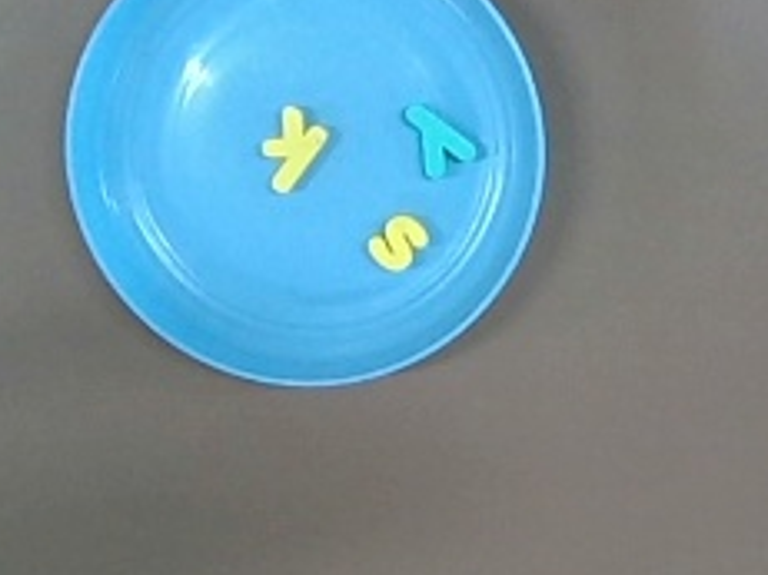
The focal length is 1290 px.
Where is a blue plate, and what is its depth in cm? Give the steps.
Location: (320, 14)
Endpoints: (68, 147), (543, 147)
Size in the image = 543 − 68 = 475 px
Real size ≈ 19.6 cm
Depth = focal length × real size / size in the image = 1290 × 19.6 / 475 = 53.2 cm
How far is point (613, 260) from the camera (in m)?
0.56
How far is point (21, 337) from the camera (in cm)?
56.4
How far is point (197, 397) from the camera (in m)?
0.57
